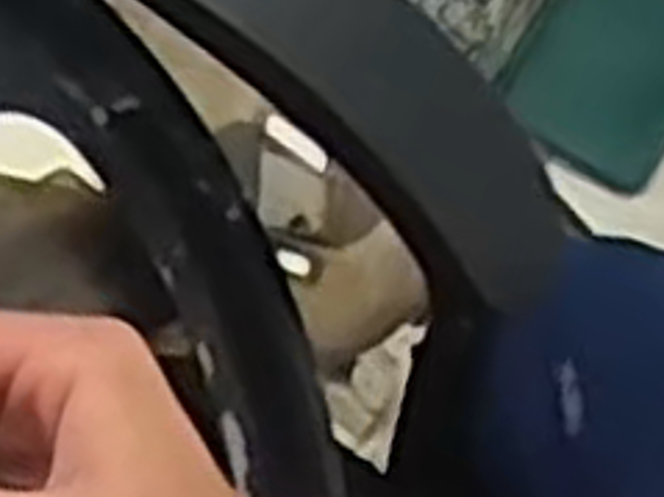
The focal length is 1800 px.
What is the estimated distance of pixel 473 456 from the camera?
60.7cm

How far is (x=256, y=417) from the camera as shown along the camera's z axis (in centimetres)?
50.8

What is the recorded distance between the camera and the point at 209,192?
49.1 centimetres

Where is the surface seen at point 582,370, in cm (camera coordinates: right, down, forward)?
(8.1, 4.0, 60.9)

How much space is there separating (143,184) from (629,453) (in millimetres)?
209

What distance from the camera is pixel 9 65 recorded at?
46.3 centimetres

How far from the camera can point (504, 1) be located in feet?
4.356

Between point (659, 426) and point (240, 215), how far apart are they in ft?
0.619

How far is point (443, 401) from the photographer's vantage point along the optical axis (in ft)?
1.989

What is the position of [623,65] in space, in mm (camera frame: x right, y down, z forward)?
(207, -132, 1324)

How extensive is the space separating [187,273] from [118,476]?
0.426 feet

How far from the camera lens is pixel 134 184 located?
485mm

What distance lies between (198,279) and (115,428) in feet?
0.404

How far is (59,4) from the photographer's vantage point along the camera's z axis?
0.459 m

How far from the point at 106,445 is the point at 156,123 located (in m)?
0.130

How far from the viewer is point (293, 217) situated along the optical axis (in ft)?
1.821

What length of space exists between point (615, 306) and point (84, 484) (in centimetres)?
29.7

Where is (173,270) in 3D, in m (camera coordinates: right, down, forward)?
(-0.043, 0.006, 0.494)
